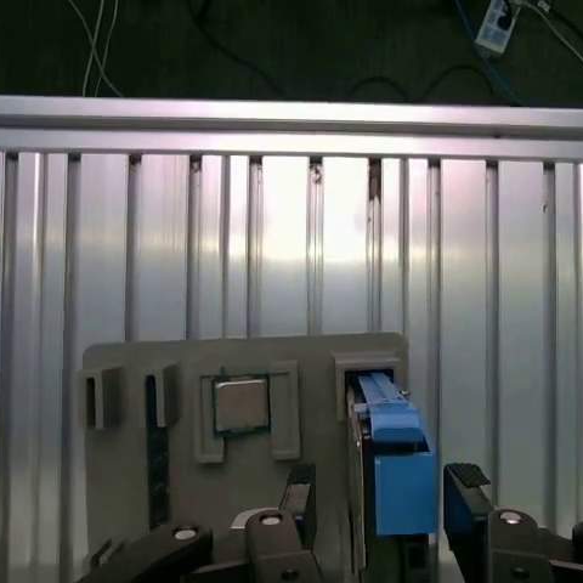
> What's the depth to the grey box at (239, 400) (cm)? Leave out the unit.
29.8
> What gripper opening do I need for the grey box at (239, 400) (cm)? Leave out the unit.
3.2
